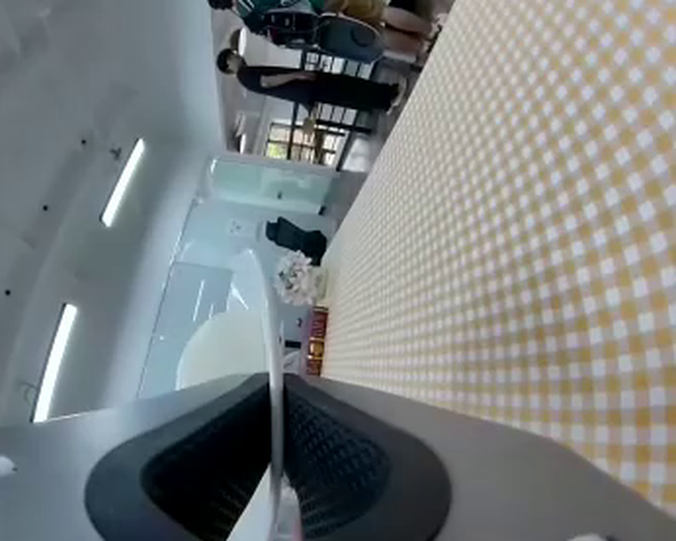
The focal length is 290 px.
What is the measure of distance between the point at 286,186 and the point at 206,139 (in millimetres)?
1630

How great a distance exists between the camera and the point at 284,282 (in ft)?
3.398

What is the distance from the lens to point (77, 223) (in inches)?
111.80

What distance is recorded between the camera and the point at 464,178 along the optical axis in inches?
13.62

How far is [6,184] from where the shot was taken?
1678 millimetres

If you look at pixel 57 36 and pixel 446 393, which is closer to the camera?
pixel 446 393

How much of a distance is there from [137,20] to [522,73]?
4235mm

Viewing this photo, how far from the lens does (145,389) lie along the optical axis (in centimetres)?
310.7

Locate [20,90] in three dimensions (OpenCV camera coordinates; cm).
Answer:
(-296.1, -163.5, 146.9)

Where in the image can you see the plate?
[264,315]

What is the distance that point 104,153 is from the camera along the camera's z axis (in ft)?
10.145

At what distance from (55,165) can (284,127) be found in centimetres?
358.6

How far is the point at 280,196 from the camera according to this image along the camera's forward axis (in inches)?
171.84

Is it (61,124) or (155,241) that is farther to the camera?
(155,241)

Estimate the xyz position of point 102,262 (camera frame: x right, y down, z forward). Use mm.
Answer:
(-3234, -11, 3315)

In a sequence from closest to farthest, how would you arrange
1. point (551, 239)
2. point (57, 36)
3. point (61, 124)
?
point (551, 239), point (57, 36), point (61, 124)

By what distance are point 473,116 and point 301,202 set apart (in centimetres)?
422.9

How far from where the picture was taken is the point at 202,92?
3.428 metres
